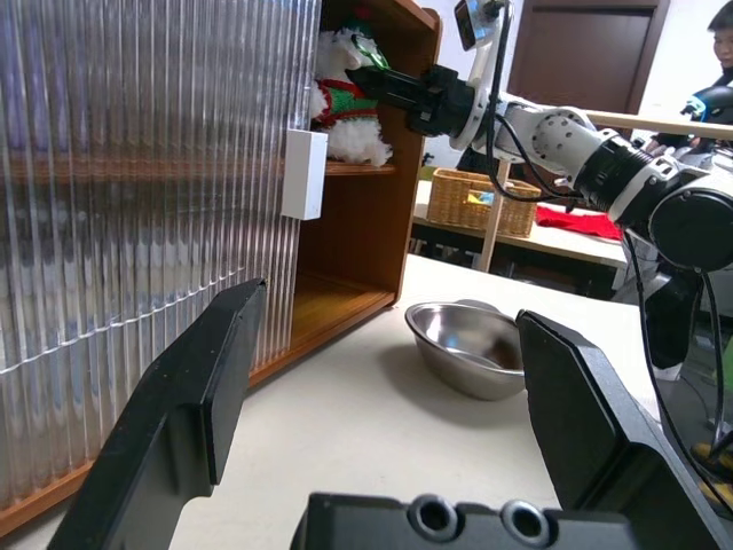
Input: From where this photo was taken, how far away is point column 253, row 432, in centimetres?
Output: 29.7 cm.
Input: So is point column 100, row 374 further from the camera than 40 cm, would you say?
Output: No.
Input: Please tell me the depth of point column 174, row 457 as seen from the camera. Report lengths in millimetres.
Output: 69 mm.
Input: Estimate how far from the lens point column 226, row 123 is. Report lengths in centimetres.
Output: 24.2 cm.
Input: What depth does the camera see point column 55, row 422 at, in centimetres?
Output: 20.1 cm.
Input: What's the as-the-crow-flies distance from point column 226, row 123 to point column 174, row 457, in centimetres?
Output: 21.0 cm.
